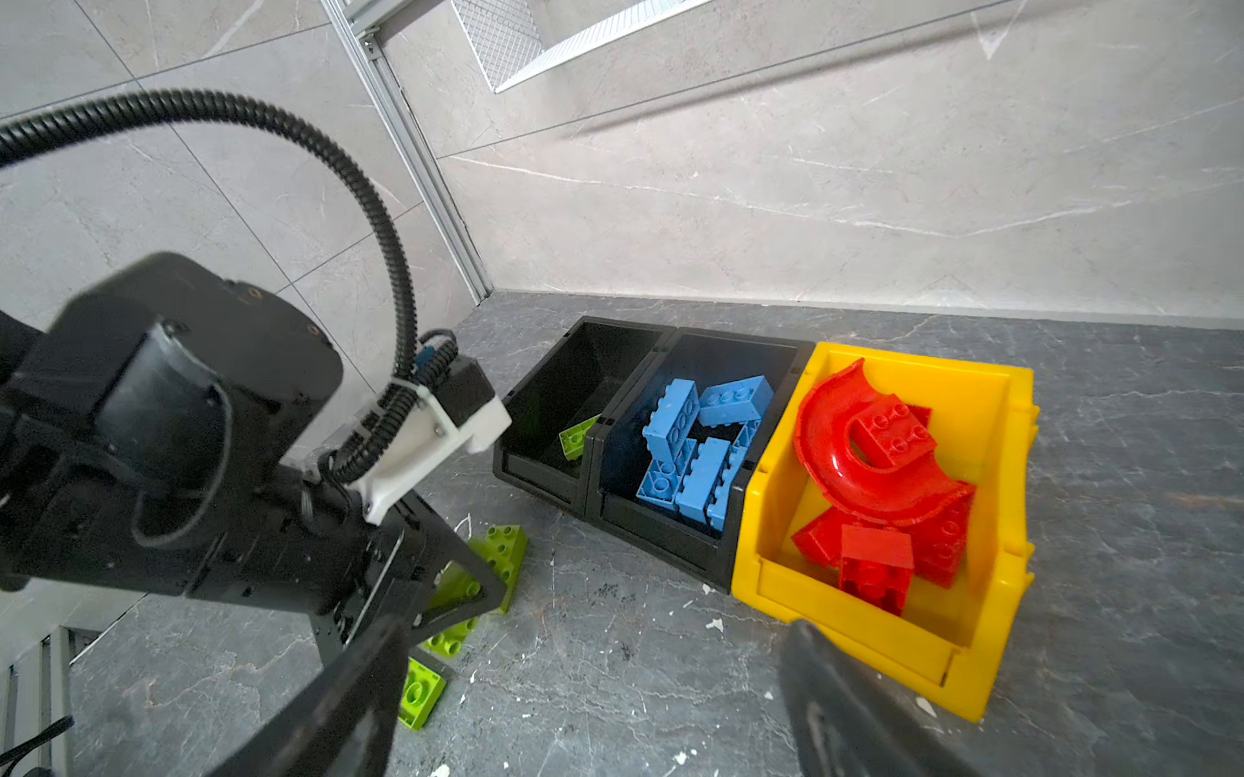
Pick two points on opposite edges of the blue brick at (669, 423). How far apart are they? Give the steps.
Real span ~ 7.1 cm
Edges: (652, 457), (691, 381)
Apparent span = sqrt((691 - 652)**2 + (457 - 381)**2) = 85 px
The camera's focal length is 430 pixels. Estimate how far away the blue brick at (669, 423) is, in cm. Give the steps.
Depth = focal length * real span / apparent span = 430 * 7.1 / 85 = 35.9 cm
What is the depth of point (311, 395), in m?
0.164
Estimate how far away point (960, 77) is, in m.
0.346
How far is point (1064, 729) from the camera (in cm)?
20.7
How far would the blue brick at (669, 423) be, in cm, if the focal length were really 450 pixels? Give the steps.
Depth = focal length * real span / apparent span = 450 * 7.1 / 85 = 37.6 cm
